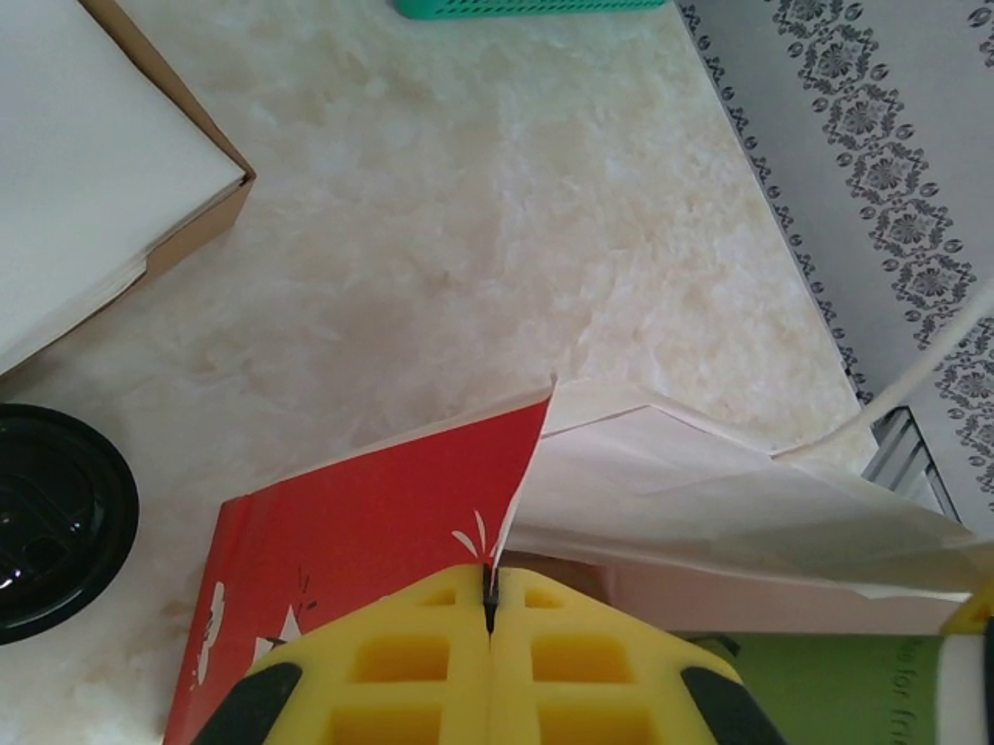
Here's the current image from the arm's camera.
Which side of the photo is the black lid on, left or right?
left
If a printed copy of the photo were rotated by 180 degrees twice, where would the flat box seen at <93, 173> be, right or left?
left
